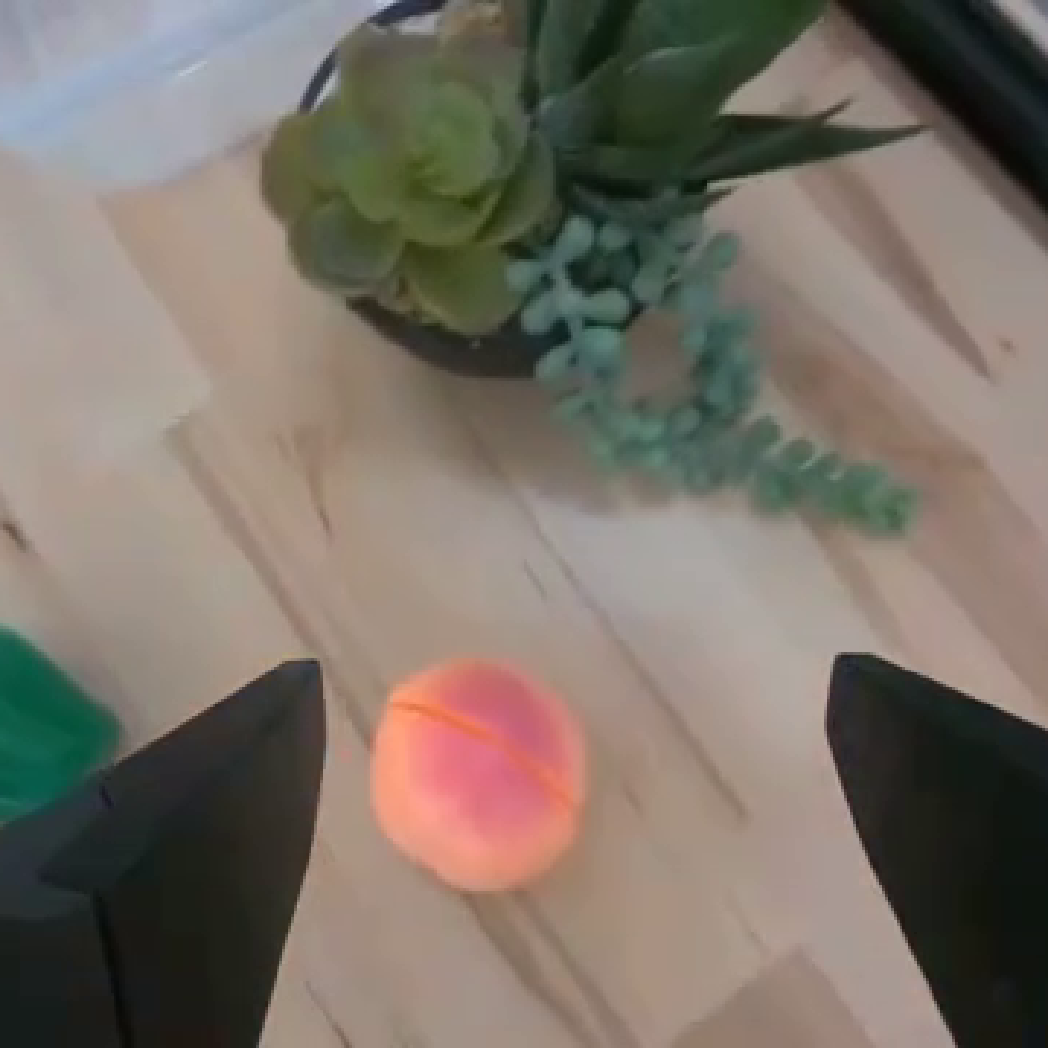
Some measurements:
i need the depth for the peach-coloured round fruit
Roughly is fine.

21 centimeters.

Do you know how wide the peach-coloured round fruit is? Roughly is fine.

5 centimeters.

